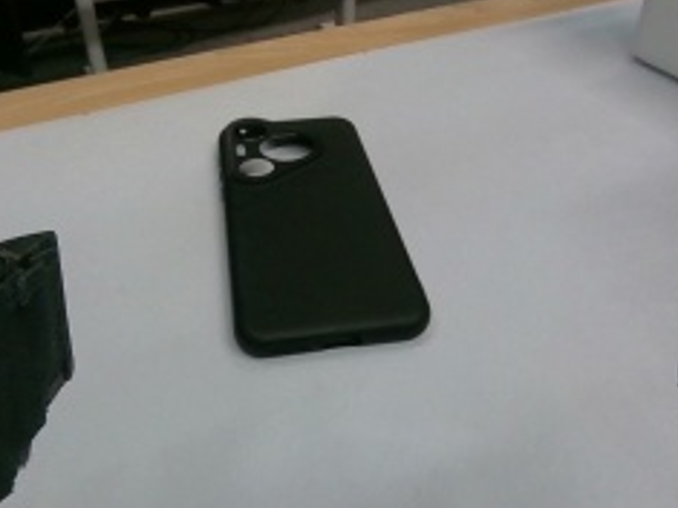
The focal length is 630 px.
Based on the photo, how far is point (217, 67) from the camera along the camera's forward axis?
473mm

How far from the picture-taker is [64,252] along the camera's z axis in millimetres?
280

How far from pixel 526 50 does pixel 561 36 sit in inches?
1.75

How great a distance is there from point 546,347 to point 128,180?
0.718 ft

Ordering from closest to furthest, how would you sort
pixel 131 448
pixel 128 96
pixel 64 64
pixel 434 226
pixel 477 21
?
pixel 131 448
pixel 434 226
pixel 128 96
pixel 477 21
pixel 64 64

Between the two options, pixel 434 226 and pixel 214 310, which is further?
pixel 434 226

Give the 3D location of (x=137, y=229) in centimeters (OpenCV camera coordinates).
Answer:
(-9.6, -1.2, 29.3)

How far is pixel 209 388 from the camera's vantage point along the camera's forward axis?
0.228 m

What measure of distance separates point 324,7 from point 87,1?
95.4cm

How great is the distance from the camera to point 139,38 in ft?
6.562

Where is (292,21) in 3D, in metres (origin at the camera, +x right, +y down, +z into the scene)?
(-0.161, -0.803, 2.139)

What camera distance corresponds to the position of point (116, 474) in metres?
0.201

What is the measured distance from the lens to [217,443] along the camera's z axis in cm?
21.1

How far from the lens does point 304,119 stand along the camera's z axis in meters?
0.355

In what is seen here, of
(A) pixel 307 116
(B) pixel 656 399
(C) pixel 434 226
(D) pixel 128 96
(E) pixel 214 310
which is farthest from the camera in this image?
(D) pixel 128 96

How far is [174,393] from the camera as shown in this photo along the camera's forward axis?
225 millimetres

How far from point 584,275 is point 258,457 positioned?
0.163 meters

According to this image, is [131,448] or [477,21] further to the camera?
[477,21]

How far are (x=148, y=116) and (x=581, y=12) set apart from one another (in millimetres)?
367

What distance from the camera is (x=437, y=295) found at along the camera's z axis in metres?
0.267

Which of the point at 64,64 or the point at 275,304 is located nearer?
the point at 275,304

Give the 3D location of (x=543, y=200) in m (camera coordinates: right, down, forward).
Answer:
(0.103, -0.027, 0.320)

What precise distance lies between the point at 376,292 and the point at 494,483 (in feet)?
0.274
